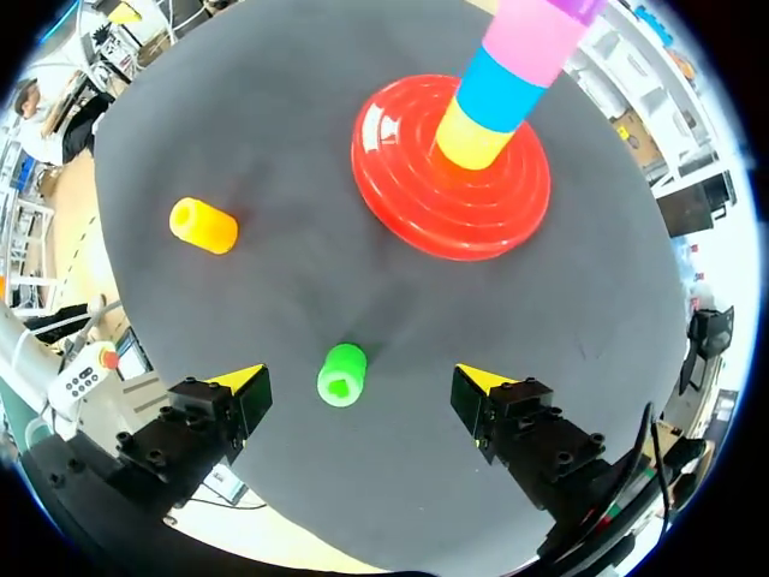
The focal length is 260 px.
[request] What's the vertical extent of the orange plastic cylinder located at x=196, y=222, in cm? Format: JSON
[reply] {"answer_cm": 5.3}
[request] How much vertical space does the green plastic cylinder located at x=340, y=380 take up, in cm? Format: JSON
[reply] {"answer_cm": 5.4}
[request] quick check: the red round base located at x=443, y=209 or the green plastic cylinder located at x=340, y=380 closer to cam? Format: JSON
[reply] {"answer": "green plastic cylinder"}
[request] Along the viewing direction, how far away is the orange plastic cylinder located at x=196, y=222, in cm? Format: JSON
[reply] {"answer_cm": 13.2}
